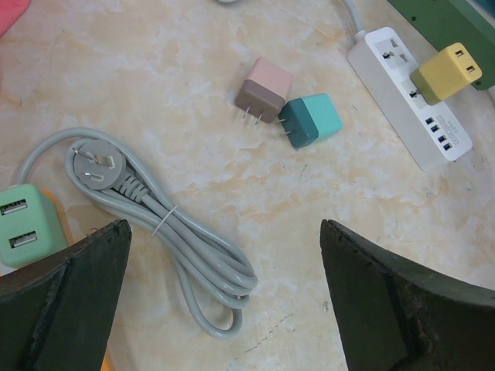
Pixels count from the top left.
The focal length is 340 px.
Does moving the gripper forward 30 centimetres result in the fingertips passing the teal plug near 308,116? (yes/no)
Yes.
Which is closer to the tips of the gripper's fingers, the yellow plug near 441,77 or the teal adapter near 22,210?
teal adapter
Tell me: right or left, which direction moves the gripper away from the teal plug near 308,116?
left
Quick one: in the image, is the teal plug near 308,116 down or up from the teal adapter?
up
